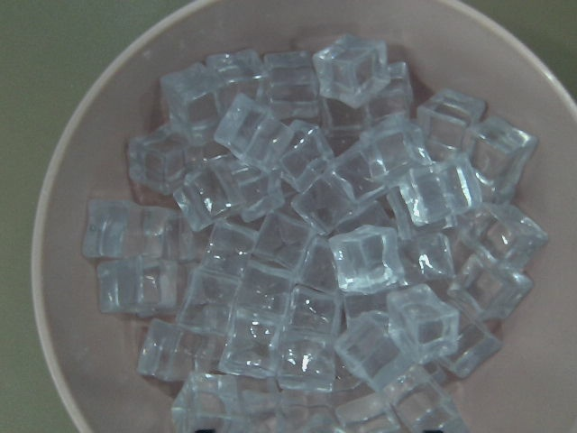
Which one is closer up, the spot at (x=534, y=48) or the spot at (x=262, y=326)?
The spot at (x=262, y=326)
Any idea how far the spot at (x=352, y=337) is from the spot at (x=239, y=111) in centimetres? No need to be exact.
11cm
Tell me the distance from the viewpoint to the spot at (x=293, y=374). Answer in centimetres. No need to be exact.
19cm
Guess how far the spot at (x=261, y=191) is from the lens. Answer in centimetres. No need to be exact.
19cm
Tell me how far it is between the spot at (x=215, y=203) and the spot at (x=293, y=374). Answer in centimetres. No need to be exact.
8cm
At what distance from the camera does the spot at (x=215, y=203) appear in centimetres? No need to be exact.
19cm
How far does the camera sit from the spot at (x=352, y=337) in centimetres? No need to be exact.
18cm
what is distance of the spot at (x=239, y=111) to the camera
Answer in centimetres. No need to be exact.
18cm
